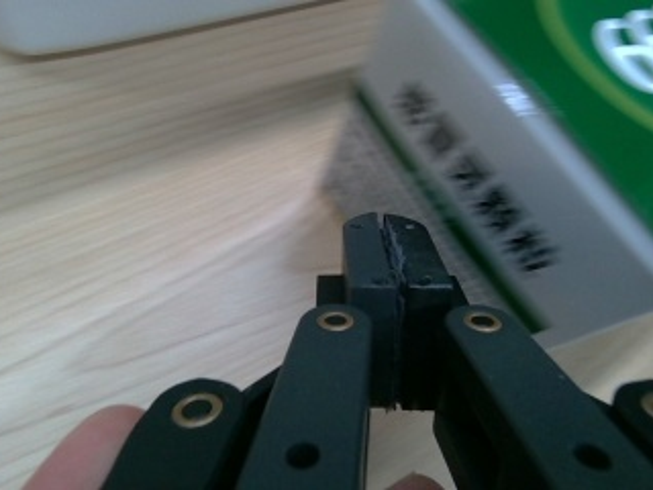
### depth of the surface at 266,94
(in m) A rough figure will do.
0.16 m

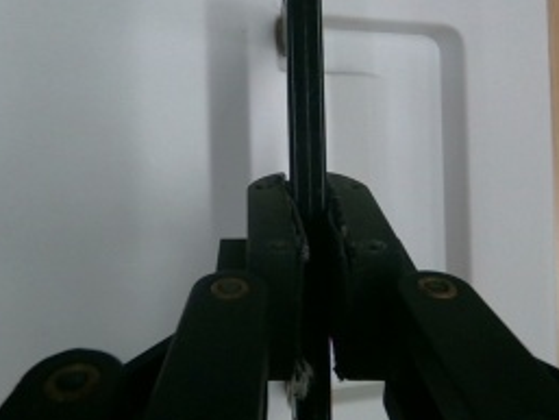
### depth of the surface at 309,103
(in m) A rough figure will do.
0.10 m

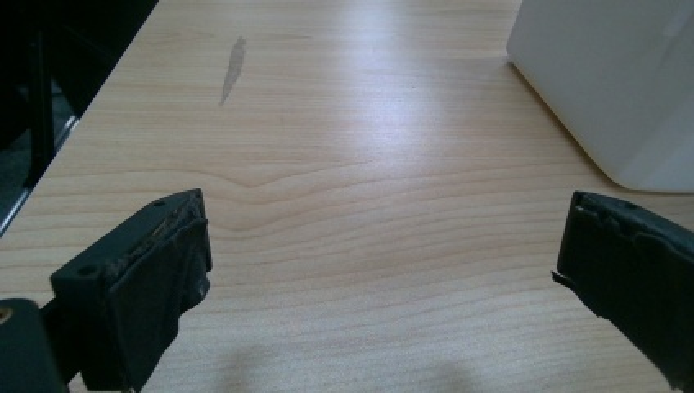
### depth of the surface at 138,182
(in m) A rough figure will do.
0.16 m

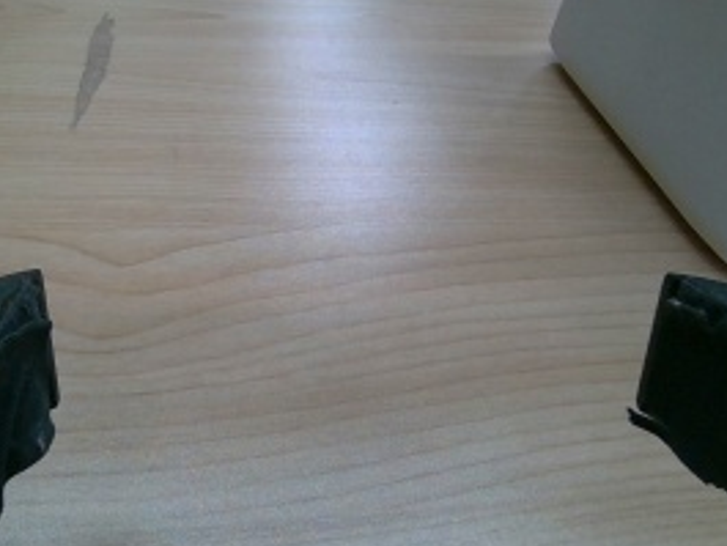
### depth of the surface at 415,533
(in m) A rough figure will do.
0.12 m

